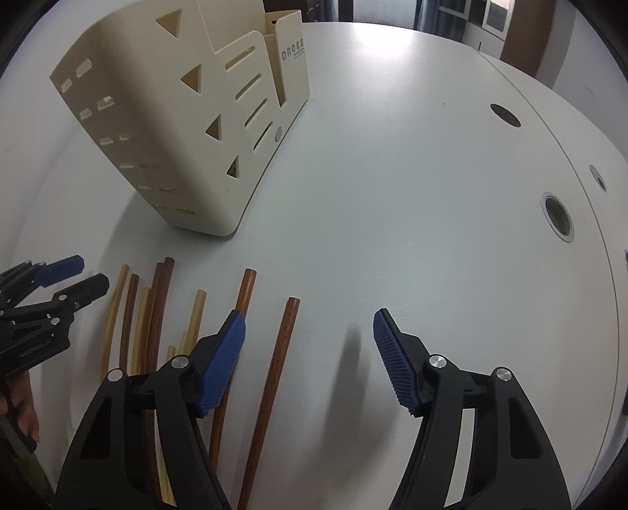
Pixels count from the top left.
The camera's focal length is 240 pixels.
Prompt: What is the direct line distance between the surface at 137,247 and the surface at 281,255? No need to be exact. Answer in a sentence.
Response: I'd say 14 cm.

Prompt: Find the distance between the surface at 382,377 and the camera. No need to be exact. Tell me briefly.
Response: About 13 cm from the camera.

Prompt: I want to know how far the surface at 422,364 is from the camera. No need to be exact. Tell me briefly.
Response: Roughly 8 cm.

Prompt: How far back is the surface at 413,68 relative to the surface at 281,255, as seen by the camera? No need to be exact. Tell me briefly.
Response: Looks like 12 cm.

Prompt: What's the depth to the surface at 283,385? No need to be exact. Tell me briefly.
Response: 13 cm from the camera.

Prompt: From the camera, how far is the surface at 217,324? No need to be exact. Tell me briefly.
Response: About 15 cm from the camera.

